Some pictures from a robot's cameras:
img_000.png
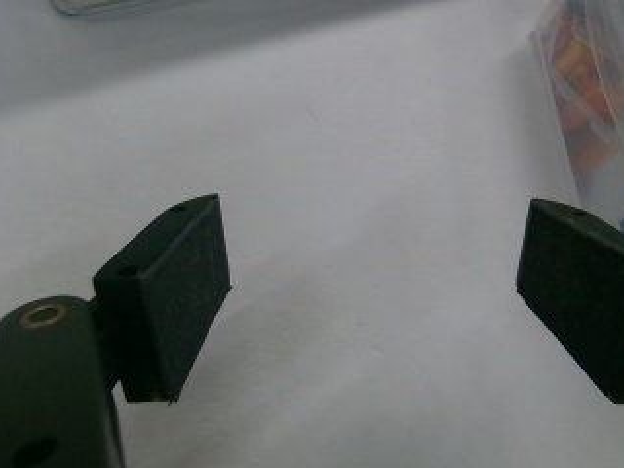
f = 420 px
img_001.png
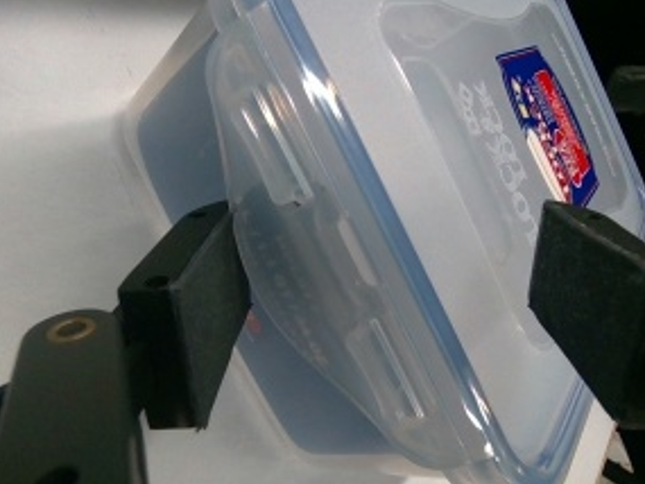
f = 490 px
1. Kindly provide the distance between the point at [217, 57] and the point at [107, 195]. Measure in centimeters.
about 6.1 cm
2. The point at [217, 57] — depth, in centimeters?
about 7.7 cm
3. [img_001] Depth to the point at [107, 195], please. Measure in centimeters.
about 12.3 cm
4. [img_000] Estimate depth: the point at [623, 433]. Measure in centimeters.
about 13.7 cm
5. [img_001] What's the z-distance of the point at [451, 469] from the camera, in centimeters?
about 8.0 cm
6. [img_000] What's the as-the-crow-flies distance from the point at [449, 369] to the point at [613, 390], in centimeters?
about 6.6 cm
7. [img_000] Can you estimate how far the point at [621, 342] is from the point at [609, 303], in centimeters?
about 0.7 cm
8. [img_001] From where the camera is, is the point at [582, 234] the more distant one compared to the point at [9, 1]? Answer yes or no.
no
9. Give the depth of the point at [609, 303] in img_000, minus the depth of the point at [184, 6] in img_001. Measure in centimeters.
-8.3 cm
